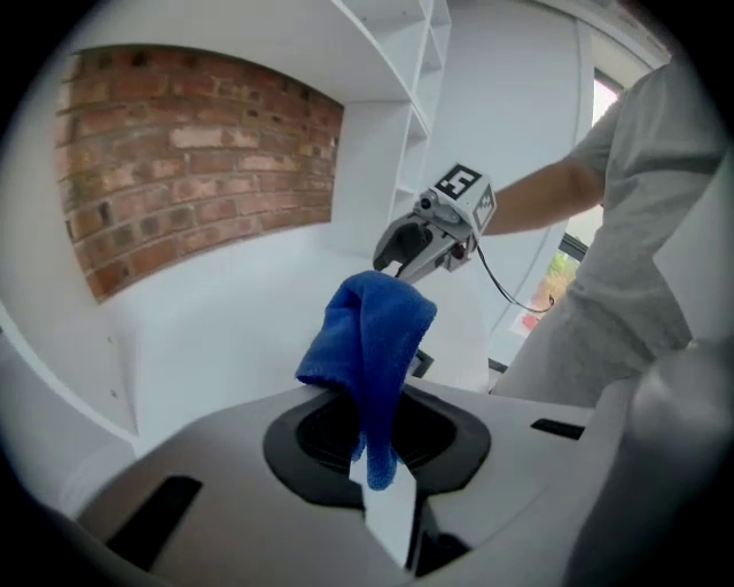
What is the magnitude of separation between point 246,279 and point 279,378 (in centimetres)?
28.4

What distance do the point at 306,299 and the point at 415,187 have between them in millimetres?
656

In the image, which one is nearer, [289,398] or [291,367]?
[289,398]

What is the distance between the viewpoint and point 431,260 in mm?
212

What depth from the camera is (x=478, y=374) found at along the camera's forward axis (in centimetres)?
26.3

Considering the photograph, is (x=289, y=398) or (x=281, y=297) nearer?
(x=289, y=398)

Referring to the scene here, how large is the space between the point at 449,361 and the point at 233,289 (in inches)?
18.31

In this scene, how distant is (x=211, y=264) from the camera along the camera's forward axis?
11.95 inches

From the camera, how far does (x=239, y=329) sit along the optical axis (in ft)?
0.823

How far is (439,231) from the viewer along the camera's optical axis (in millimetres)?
220

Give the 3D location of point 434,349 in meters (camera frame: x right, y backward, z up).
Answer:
(0.122, -0.300, -0.106)

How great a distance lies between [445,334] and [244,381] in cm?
36.2

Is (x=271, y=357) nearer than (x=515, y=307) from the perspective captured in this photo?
Yes

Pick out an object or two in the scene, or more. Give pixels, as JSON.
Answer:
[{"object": "cloth", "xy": [374, 338]}]

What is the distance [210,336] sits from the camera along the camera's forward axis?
0.734 feet

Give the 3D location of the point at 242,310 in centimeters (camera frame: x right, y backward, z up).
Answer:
(-24.0, -28.9, -3.5)

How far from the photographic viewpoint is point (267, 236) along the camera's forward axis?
0.422 m

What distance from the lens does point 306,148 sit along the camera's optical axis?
1.523ft
